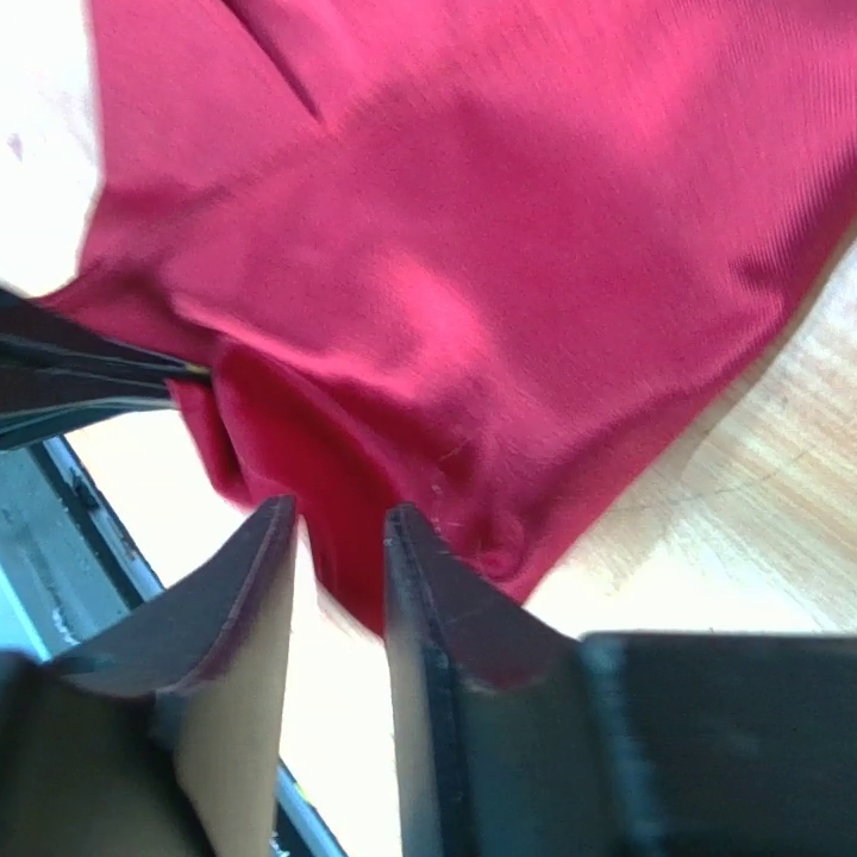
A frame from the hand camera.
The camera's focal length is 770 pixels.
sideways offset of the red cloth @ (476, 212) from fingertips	Right: 3 cm
